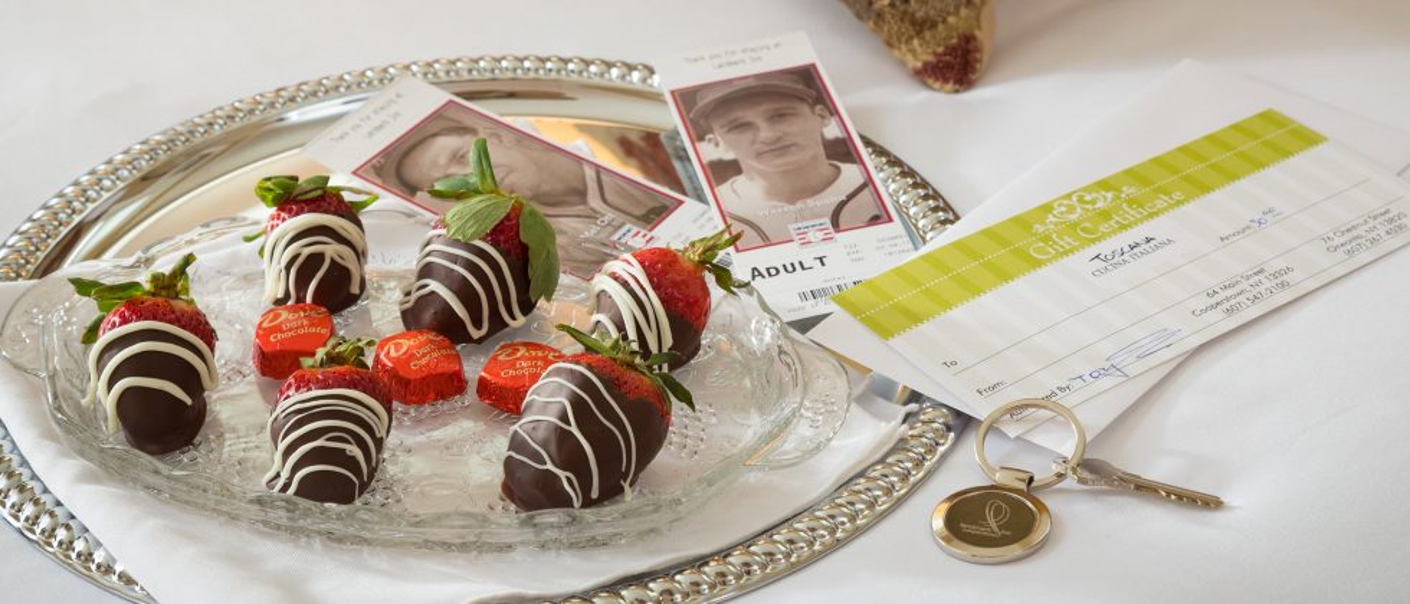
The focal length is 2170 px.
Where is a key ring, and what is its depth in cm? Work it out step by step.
Pixel: (1019, 407)
Opposite edges: (974, 445), (1085, 435)
Apparent size = sqrt((1085 - 974)^2 + (445 - 435)^2) = 111 px
Actual size ≈ 3.0 cm
Depth = focal length * actual size / apparent size = 2170 * 3.0 / 111 = 58.6 cm
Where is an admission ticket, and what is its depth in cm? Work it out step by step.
Pixel: (520, 161)
Opposite edges: (338, 121), (718, 227)
Apparent size = sqrt((718 - 338)^2 + (227 - 121)^2) = 395 px
Actual size ≈ 13.1 cm
Depth = focal length * actual size / apparent size = 2170 * 13.1 / 395 = 72.0 cm
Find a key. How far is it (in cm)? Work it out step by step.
Pixel: (1131, 482)
Opposite edges: (1053, 462), (1223, 504)
Apparent size = sqrt((1223 - 1053)^2 + (504 - 462)^2) = 175 px
Actual size ≈ 4.8 cm
Depth = focal length * actual size / apparent size = 2170 * 4.8 / 175 = 59.5 cm
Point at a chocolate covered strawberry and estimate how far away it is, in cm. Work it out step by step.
Pixel: (481, 259)
Opposite edges: (453, 341), (487, 141)
Apparent size = sqrt((487 - 453)^2 + (341 - 141)^2) = 203 px
Actual size ≈ 5.7 cm
Depth = focal length * actual size / apparent size = 2170 * 5.7 / 203 = 60.9 cm
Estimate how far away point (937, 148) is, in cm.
74.9
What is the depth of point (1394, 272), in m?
0.660
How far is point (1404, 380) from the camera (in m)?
0.612
